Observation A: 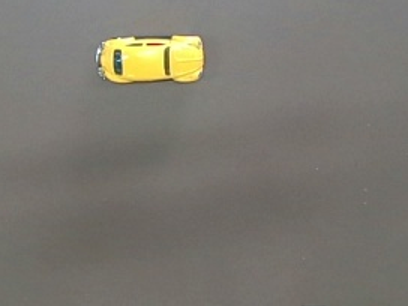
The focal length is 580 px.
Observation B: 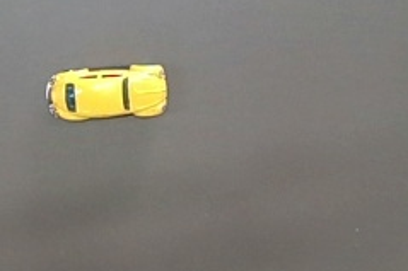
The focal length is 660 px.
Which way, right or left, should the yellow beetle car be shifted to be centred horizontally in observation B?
right

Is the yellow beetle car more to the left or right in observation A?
left

